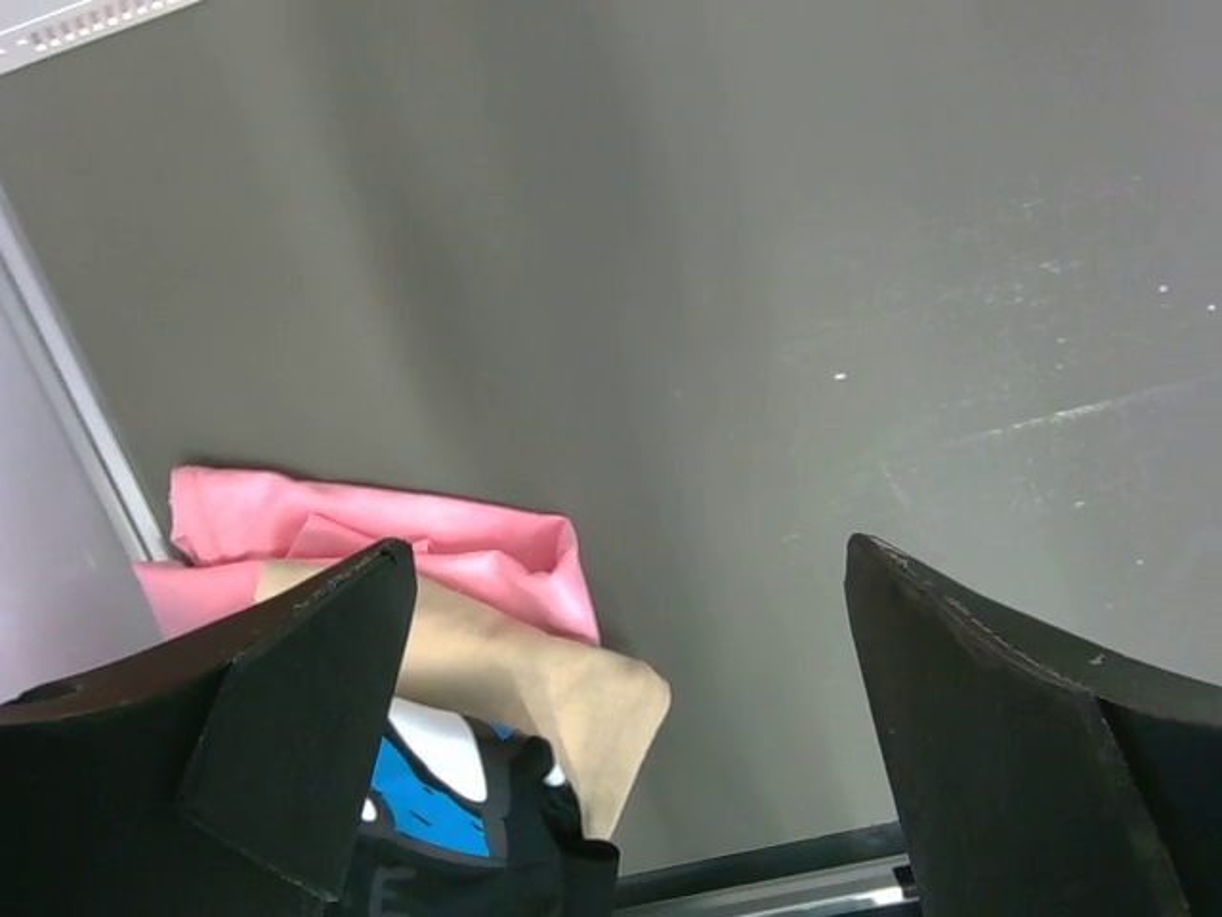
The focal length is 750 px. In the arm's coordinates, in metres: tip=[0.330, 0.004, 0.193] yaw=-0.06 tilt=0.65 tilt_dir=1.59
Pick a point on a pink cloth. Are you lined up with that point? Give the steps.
Pink cloth: pixel (510, 558)
Going straight down, the gripper lands at: (657, 414)
Offset right in the image ~ -0.063 m
Offset up in the image ~ -0.060 m
Image right, in the arm's axes = (cos(yaw), sin(yaw)) = (cos(-0.06), sin(-0.06)) = (0.998, -0.060)
Image up, in the arm's axes = (-sin(yaw), cos(yaw)) = (0.060, 0.998)
Move = offset right * image right + offset up * image up = -0.063 * (0.998, -0.060) + (-0.060) * (0.060, 0.998) = (-0.066, -0.056) m
New position = tip + move = (0.330, 0.004) + (-0.066, -0.056) = (0.264, -0.052) m
Length of the move = sqrt((-0.066)**2 + (-0.056)**2) = 0.087 m
Lined up (within 0.02 m)? 0.087 >= 0.02, so no
